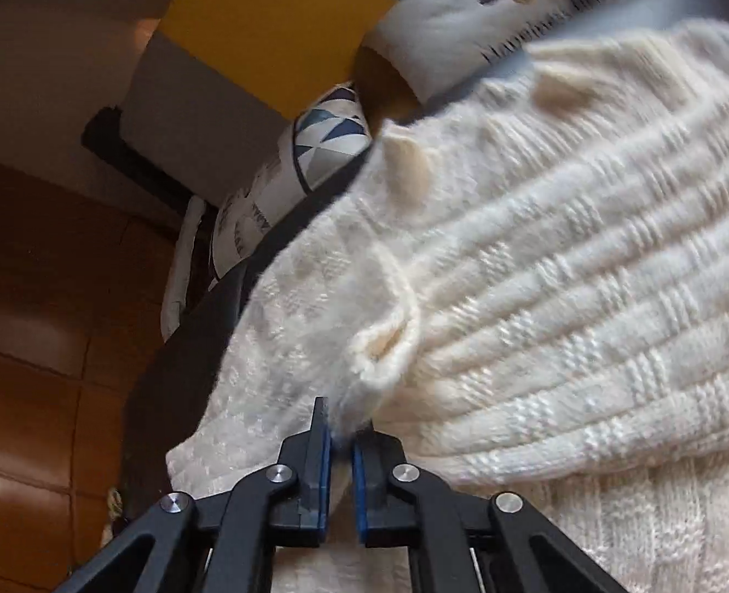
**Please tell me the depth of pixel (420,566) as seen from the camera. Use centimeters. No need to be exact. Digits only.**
5

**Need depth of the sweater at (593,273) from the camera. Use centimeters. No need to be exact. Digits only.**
9

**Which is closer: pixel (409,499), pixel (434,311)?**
pixel (409,499)

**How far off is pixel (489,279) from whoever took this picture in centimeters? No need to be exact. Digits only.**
12

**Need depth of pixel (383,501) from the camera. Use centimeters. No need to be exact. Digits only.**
7

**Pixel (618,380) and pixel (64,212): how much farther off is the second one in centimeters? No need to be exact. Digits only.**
90

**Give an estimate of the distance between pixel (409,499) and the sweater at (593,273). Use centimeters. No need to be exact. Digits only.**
9

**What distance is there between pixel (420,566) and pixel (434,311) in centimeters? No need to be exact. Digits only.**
9

